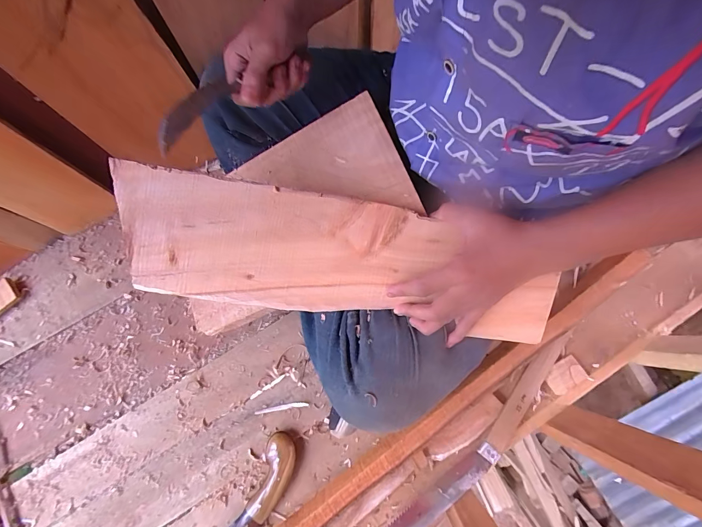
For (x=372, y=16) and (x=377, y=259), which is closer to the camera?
(x=377, y=259)

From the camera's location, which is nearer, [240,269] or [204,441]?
[240,269]

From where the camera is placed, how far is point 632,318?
0.57 meters

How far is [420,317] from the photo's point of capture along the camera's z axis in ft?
1.13

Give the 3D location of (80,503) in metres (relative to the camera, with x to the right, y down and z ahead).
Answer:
(-0.413, 0.366, 0.516)

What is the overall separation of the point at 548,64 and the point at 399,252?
20.3 centimetres

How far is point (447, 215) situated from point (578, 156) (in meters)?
0.12

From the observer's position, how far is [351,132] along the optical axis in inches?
16.75

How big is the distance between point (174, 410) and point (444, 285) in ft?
1.58

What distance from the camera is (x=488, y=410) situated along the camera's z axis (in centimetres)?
51.9

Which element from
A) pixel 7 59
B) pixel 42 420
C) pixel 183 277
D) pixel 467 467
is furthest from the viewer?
pixel 42 420

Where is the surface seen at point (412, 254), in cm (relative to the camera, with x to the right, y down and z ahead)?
(6.4, -1.0, 35.6)

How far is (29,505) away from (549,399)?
82.4 cm

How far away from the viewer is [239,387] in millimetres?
558

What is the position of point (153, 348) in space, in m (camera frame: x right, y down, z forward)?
(-0.335, 0.144, 0.572)

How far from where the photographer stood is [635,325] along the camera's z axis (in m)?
0.56

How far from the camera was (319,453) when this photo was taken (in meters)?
0.53

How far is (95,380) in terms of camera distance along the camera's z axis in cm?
56.3

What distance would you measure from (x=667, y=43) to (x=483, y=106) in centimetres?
12.0

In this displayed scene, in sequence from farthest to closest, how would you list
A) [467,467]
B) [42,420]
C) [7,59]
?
[42,420]
[467,467]
[7,59]

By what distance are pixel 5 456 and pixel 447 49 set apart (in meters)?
0.83

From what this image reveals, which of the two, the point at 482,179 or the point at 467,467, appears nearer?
the point at 482,179

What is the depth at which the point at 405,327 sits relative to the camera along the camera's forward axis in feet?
1.19
